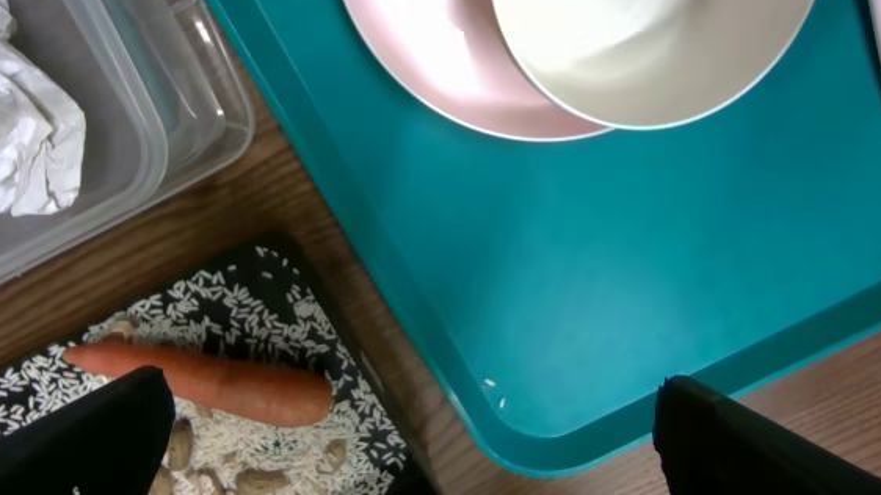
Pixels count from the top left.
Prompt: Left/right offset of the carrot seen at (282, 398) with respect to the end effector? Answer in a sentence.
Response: To be in line with the carrot, the fingertips should slide 6.4cm left.

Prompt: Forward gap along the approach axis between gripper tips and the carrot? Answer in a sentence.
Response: Along the gripper's pointing direction, the carrot lies ahead of the fingertips by 11.0cm.

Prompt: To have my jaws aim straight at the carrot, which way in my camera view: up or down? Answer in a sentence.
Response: In the gripper's camera frame, the direction toward the carrot is down.

